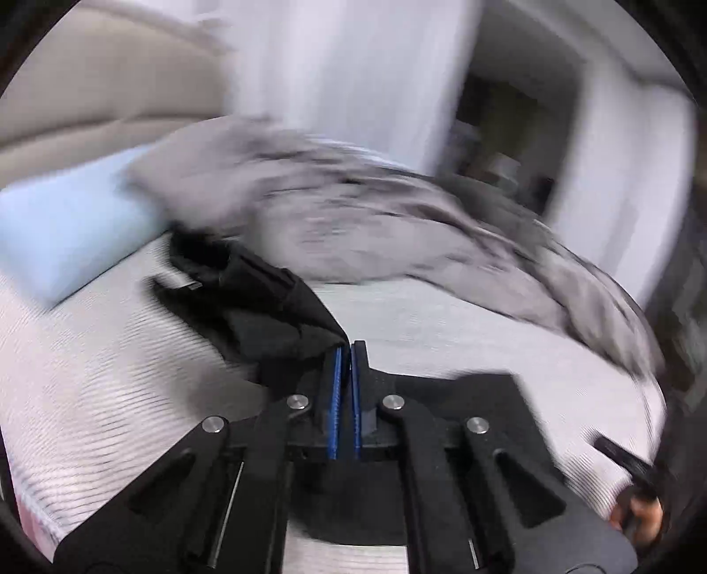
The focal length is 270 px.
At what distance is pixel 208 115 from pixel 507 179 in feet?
10.178

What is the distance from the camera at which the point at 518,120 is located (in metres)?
2.788

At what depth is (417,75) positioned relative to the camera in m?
1.418

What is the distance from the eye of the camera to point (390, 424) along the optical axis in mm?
76

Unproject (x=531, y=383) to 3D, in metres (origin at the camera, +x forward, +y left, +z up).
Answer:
(0.476, -0.408, -0.230)

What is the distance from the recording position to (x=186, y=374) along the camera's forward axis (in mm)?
305

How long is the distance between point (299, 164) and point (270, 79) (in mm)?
1202

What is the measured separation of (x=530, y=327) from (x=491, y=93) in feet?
11.619

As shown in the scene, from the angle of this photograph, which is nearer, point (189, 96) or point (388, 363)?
point (388, 363)

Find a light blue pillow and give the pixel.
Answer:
(75, 230)

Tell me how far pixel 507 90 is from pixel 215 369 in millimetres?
4174

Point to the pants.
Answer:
(274, 318)

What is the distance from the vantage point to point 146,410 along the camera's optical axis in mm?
232

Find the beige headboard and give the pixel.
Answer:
(89, 88)

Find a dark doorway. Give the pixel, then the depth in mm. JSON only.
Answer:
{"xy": [499, 133], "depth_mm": 2944}

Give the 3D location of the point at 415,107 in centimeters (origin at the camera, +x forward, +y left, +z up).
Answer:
(154.0, -45.1, 116.0)

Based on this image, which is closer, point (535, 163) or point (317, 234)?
point (317, 234)

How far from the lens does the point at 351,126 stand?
1628mm

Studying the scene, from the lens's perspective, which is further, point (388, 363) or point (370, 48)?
point (370, 48)

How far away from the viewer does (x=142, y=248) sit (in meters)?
0.508

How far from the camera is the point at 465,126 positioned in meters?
2.957
